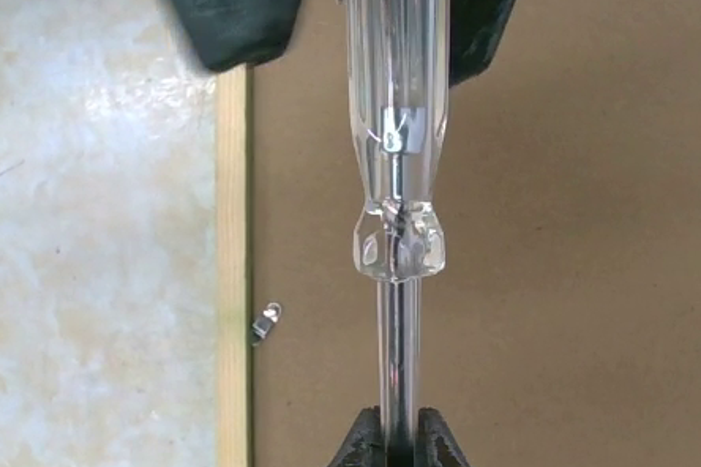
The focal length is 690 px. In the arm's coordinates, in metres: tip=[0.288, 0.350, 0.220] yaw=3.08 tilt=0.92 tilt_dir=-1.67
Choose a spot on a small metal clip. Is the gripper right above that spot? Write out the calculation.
Small metal clip: at (267, 319)
Spot straight below the gripper: (389, 391)
Offset right in the image ~ -0.060 m
Offset up in the image ~ 0.035 m
Image right, in the arm's axes = (cos(yaw), sin(yaw)) = (cos(3.08), sin(3.08)) = (-0.998, 0.062)
Image up, in the arm's axes = (-sin(yaw), cos(yaw)) = (-0.062, -0.998)
Move = offset right * image right + offset up * image up = -0.060 * (-0.998, 0.062) + 0.035 * (-0.062, -0.998) = (0.058, -0.039) m
Target = tip + move = (0.288, 0.350) + (0.058, -0.039) = (0.346, 0.311) m
Distance to move = sqrt(0.058**2 + (-0.039)**2) = 0.070 m
Lined up (within 0.02 m)? 0.070 >= 0.02, so no
